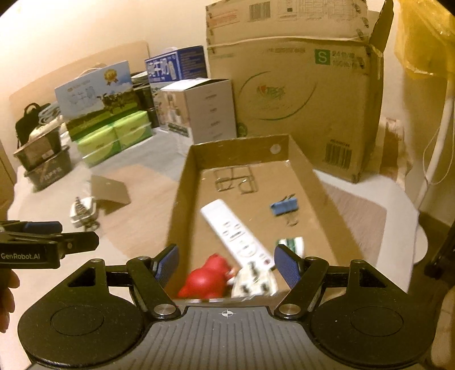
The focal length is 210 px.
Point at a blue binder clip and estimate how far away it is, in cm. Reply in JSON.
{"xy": [283, 208], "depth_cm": 33.1}
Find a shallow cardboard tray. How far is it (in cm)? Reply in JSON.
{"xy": [182, 185], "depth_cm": 33.5}
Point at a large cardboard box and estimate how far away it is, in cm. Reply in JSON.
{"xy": [293, 94], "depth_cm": 36.7}
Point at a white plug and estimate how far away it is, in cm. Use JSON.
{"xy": [253, 282], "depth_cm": 22.5}
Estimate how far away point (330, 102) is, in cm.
32.3
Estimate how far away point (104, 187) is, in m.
0.40
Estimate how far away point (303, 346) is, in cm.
4.1
